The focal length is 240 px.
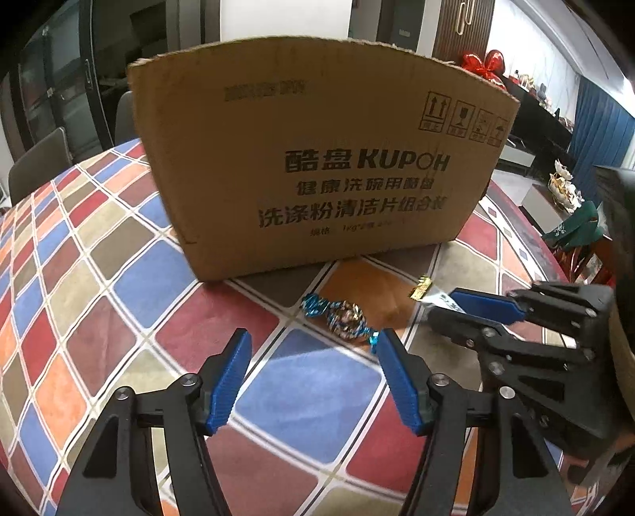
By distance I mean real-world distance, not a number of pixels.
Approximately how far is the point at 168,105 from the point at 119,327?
160 millimetres

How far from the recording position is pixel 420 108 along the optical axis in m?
0.093

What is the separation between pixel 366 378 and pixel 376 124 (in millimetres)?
141

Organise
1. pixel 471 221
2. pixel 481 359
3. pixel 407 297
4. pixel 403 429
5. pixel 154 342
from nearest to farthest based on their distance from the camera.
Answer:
pixel 481 359 → pixel 403 429 → pixel 154 342 → pixel 407 297 → pixel 471 221

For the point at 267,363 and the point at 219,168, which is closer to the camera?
the point at 219,168

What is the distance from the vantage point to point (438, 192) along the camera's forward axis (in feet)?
0.482

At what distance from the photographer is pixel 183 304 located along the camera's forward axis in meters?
0.158

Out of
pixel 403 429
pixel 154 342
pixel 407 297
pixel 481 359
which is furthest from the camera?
pixel 407 297

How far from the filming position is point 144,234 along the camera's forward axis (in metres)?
0.197

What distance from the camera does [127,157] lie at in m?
0.306

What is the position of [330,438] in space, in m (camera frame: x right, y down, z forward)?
(0.009, 0.096, 0.115)

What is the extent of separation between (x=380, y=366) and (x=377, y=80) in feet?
0.515

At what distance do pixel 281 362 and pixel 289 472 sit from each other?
0.228ft

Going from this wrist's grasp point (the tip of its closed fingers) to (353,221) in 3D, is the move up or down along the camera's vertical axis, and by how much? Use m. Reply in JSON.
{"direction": "up", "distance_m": 0.065}

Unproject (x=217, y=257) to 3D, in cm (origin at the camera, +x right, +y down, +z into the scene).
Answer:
(-6.1, -0.8, 14.6)

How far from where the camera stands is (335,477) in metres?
0.099

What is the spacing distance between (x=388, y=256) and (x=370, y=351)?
8.4 cm

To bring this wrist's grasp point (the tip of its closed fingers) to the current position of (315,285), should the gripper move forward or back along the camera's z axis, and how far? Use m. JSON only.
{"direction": "forward", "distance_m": 0.046}

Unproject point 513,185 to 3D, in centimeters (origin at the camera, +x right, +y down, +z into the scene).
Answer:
(224.0, -95.2, 194.4)

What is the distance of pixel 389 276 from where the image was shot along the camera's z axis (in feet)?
0.608

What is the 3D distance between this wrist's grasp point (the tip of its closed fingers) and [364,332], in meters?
0.035

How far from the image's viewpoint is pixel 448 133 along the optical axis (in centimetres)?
10.7

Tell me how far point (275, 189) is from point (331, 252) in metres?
0.070

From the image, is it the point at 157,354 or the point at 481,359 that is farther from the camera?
the point at 157,354

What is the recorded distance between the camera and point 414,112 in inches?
3.75

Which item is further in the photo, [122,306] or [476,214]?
[476,214]

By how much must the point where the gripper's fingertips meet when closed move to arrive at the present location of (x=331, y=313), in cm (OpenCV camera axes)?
(1.1, -0.8, 1.8)
